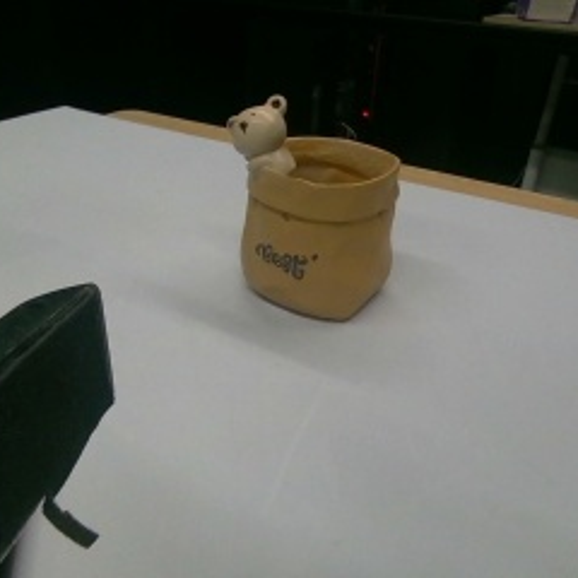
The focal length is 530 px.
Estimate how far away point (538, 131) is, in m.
1.541
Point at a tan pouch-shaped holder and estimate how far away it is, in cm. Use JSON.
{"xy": [321, 210], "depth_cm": 24.4}
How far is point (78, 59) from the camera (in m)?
1.420
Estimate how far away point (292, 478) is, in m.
0.196
